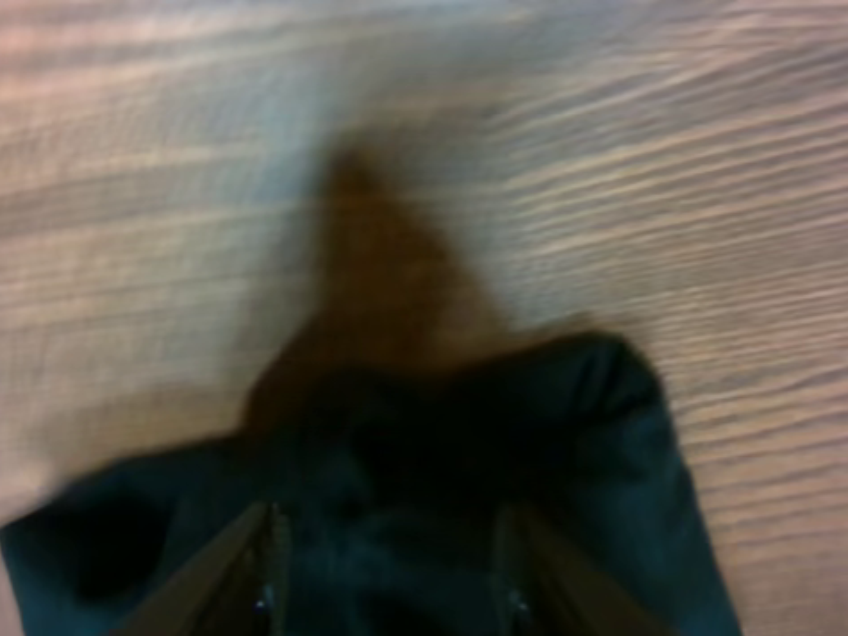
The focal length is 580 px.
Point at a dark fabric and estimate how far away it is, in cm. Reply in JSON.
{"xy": [397, 463], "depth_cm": 17.9}
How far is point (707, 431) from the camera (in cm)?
18.5
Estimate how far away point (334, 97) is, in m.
0.144
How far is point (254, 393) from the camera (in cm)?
18.3
